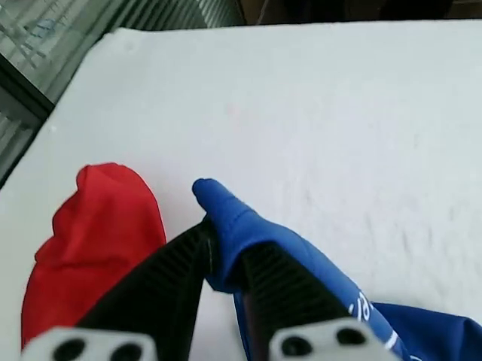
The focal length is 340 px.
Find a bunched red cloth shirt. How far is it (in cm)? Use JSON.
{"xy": [91, 241], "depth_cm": 34.3}
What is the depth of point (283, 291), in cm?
9.5
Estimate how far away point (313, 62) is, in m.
0.465
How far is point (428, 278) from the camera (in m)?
0.292
